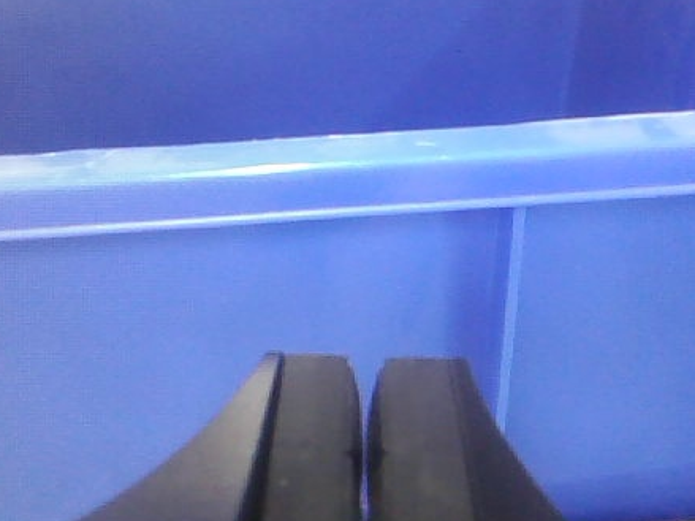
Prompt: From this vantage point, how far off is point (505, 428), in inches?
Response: 10.2

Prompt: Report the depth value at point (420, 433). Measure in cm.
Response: 10.0

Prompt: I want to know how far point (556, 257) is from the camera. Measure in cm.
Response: 22.1

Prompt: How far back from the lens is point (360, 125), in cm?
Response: 52.6

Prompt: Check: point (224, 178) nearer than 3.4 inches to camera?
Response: No

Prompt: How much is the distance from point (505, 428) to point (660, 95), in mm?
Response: 215

